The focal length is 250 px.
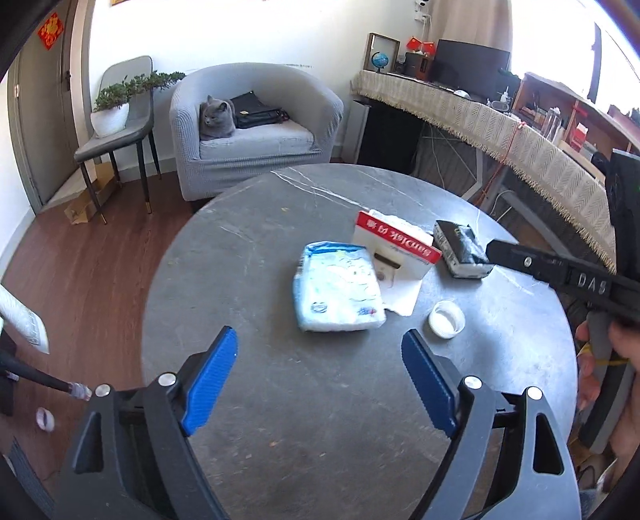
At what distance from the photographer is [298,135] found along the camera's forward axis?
925 millimetres

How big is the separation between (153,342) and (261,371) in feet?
0.263

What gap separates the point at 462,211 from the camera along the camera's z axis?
32.8 centimetres

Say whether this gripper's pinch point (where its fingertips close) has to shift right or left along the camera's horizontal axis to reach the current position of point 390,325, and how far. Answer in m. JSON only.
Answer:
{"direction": "right", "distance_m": 0.055}

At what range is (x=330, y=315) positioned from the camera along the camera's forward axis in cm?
15.4

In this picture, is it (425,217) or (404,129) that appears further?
(404,129)

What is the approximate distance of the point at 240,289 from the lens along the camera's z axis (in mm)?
180

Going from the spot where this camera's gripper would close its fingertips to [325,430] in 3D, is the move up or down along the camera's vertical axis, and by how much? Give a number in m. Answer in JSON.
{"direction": "down", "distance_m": 0.060}

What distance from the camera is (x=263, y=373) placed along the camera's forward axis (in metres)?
0.139

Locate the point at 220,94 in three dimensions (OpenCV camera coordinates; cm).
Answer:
(-50.4, -88.7, 97.5)

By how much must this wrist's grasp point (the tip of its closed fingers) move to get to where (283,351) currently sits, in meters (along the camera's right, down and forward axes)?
(-0.022, 0.021, 0.021)

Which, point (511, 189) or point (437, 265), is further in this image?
point (511, 189)

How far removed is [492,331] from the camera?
7.07 inches

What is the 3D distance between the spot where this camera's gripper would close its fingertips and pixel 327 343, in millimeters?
35

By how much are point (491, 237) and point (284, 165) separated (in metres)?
0.875

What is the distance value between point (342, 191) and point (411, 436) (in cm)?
27.3

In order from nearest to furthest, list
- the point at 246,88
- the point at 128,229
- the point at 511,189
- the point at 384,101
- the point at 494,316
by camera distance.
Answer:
the point at 494,316 → the point at 511,189 → the point at 128,229 → the point at 246,88 → the point at 384,101

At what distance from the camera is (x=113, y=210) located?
1.004 m

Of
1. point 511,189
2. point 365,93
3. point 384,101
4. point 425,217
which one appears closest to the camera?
point 425,217

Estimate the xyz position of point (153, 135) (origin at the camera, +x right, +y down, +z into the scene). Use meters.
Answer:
(-0.992, -0.787, 1.085)

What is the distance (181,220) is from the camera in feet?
3.285

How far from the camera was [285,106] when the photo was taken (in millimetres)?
1045

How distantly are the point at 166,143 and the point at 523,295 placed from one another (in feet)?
5.626

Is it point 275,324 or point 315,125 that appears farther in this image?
point 315,125

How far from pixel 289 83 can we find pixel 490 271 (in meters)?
1.252

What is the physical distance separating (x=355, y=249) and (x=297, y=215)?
8.8 centimetres

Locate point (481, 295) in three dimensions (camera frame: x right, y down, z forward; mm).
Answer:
(167, 31, 210)
